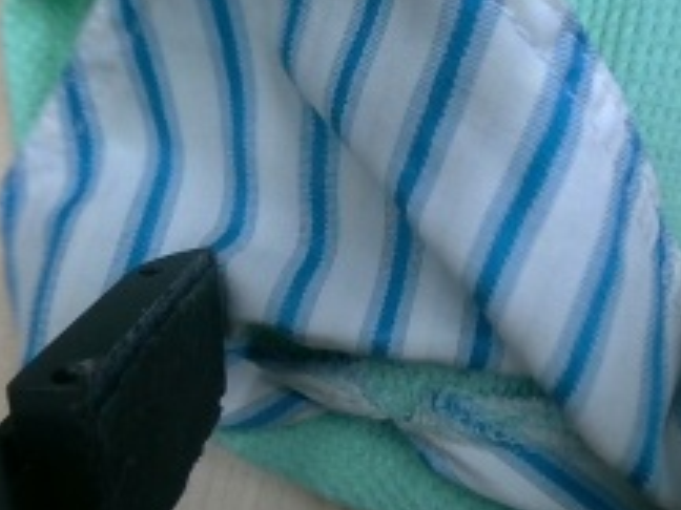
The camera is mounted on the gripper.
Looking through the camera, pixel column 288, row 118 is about 9.2cm away.
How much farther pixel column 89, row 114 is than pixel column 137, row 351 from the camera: 2.8cm.
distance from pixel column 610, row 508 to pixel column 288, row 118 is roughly 6.6cm
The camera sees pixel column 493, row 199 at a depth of 7.7cm.
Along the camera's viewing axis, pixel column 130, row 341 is 7.3cm out.
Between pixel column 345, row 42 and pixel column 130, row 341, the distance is 4.1cm.
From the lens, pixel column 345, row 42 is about 8.1cm away.
